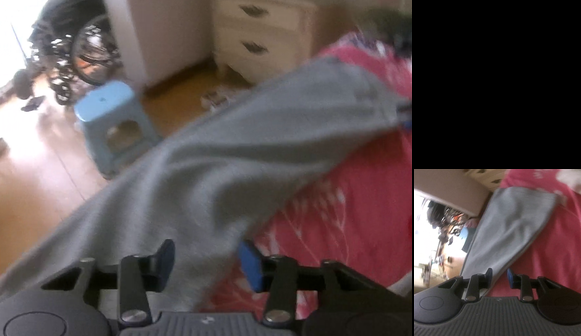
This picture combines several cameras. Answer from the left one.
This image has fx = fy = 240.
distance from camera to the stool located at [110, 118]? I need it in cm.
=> about 84.2 cm
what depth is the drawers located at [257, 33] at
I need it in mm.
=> about 945 mm
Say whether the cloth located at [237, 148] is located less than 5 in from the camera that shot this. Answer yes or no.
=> no
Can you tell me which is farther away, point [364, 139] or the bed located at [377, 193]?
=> point [364, 139]
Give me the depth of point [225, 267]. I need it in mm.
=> about 198 mm
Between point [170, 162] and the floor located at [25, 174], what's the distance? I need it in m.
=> about 1.204 m
